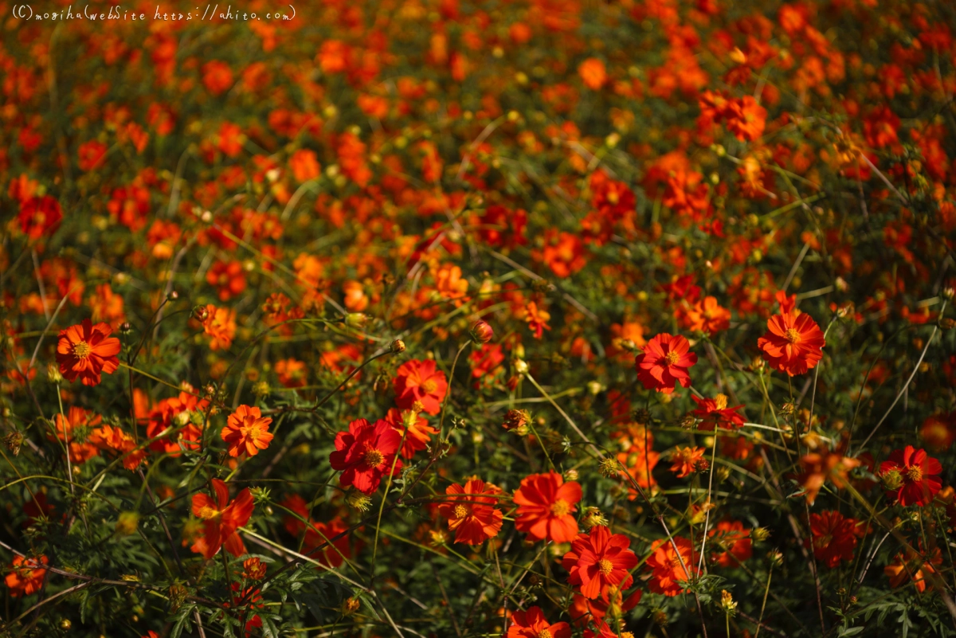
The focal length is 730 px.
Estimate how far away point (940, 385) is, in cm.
67.7
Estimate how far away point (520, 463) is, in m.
0.68
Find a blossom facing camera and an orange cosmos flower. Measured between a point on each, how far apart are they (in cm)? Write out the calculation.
Blossom facing camera: at (366, 454), depth ≈ 51.8 cm
Orange cosmos flower: at (221, 519), depth ≈ 48.1 cm
Gap in the image plane ≈ 9.8 cm
Depth gap = 51.8 − 48.1 = 3.7 cm
Straight-line distance = √(gap in the image plane² + depth gap²) = √(9.8² + 3.7²) = 10.5 cm
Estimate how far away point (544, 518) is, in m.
0.48
